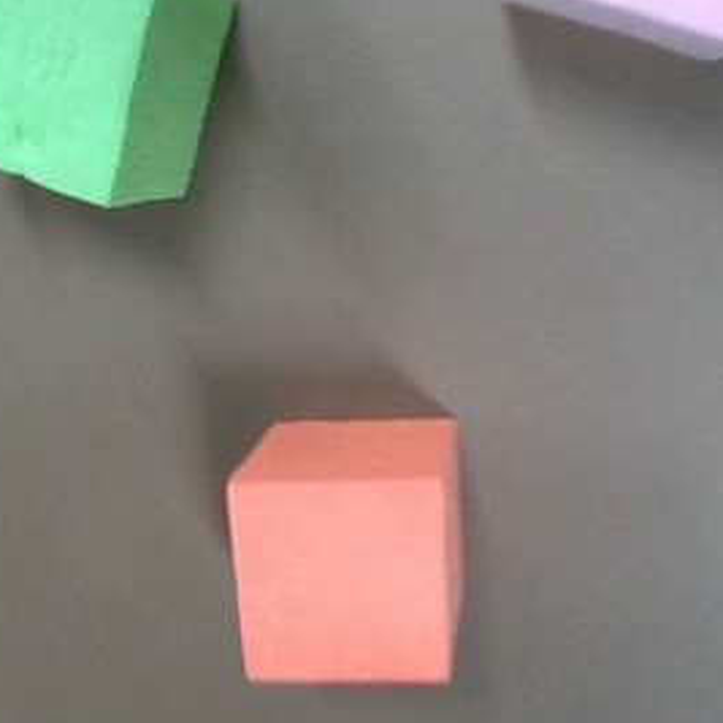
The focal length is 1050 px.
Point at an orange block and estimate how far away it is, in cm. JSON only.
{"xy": [350, 548], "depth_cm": 28.7}
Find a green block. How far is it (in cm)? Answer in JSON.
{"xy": [55, 41], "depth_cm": 25.3}
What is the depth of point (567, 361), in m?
0.328
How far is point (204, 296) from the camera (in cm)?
33.0
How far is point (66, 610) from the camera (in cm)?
36.9
